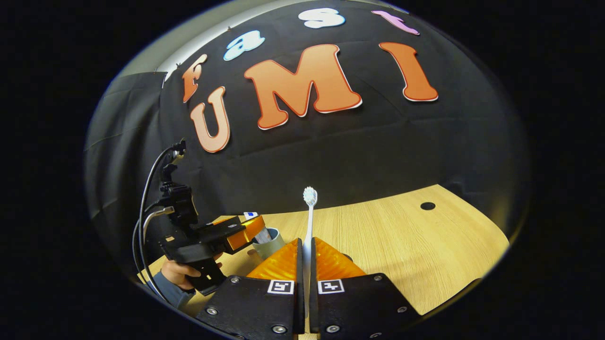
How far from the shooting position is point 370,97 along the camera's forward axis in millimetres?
374

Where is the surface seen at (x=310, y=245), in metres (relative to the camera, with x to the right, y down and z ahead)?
(0.006, 0.076, 0.129)

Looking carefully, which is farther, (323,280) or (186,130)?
(186,130)

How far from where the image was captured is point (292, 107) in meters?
0.45

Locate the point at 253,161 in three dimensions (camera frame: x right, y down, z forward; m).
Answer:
(-0.203, -0.060, 0.576)

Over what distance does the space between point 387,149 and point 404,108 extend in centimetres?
16.8

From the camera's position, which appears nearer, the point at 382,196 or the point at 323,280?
the point at 323,280

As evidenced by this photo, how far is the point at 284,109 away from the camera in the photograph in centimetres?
46.4

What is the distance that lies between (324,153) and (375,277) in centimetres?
45.7

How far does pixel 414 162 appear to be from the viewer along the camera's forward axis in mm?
417

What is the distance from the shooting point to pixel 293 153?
520 millimetres

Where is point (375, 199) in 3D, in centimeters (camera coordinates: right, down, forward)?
(26.1, 10.2, 50.6)

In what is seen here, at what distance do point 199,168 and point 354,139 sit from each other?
0.77m

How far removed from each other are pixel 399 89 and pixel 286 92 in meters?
0.37

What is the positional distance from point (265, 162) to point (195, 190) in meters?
0.57

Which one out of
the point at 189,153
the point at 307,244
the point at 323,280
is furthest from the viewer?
the point at 189,153

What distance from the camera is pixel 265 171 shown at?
0.58 meters

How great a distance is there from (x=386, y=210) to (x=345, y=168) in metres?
0.21

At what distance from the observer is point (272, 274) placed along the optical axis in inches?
3.11

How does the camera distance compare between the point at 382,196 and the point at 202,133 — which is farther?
the point at 202,133

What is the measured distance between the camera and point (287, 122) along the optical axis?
48.1 cm

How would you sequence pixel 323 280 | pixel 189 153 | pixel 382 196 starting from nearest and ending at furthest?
pixel 323 280 < pixel 382 196 < pixel 189 153

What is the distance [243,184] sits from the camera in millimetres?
632
